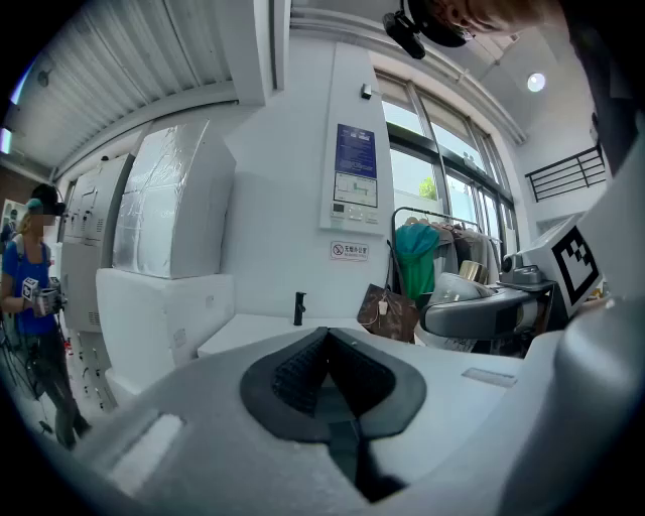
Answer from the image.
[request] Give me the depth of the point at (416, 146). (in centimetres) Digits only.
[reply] 140.0
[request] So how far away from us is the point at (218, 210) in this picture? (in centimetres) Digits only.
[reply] 65.7
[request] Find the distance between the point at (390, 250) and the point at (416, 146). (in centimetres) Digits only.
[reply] 148.0
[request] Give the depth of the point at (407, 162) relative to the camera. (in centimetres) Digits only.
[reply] 150.7
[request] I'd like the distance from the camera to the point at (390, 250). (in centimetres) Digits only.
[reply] 94.8
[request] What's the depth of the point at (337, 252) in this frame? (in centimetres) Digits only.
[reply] 90.7
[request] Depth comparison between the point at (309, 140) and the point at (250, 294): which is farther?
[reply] point at (309, 140)
